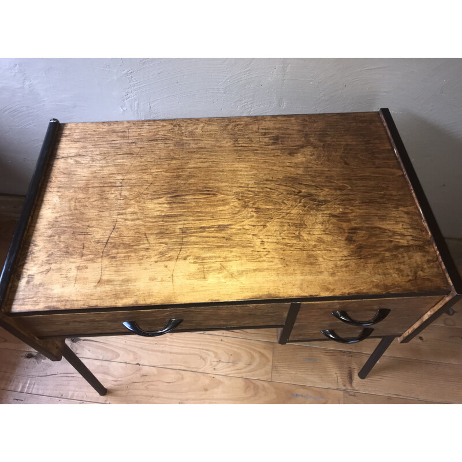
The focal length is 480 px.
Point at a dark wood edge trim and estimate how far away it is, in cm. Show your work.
Pixel: (234, 304)
Edge pixels: (5, 314), (445, 293)
Span in pixels = √((445 - 5)² + (314 - 293)²) = 441 px
True span ≈ 98.4 cm
Distance = focal length × true span / span in pixels = 480 × 98.4 / 441 = 107.1 cm
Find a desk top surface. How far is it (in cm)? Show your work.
Pixel: (224, 213)
Edge pixels: (30, 223), (414, 206)
Span in pixels = √((414 - 30)² + (223 - 206)²) = 384 px
True span ≈ 95.1 cm
Distance = focal length × true span / span in pixels = 480 × 95.1 / 384 = 118.9 cm
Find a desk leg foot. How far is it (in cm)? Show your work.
Pixel: (83, 370)
Edge pixels: (63, 348), (104, 394)
Span in pixels = √((104 - 63)² + (394 - 348)²) = 62 px
True span ≈ 18.8 cm
Distance = focal length × true span / span in pixels = 480 × 18.8 / 62 = 145.5 cm
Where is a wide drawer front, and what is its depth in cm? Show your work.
Pixel: (156, 319)
Edge pixels: (24, 324), (287, 310)
Span in pixels = √((287 - 24)² + (324 - 310)²) = 263 px
True span ≈ 62.5 cm
Distance = focal length × true span / span in pixels = 480 × 62.5 / 263 = 114.1 cm
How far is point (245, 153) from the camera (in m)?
1.300
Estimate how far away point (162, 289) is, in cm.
109.1
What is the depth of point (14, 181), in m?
1.929
